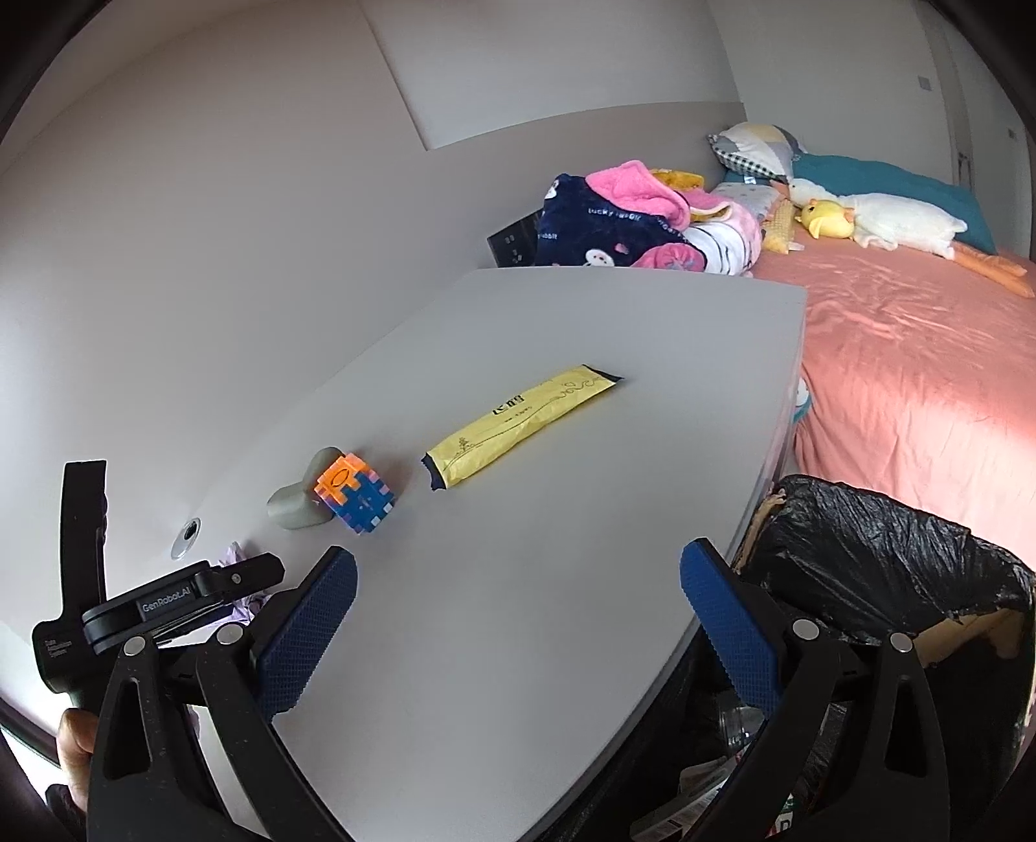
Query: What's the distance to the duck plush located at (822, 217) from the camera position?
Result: 34.6 inches
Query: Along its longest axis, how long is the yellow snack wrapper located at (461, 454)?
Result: 5.5 inches
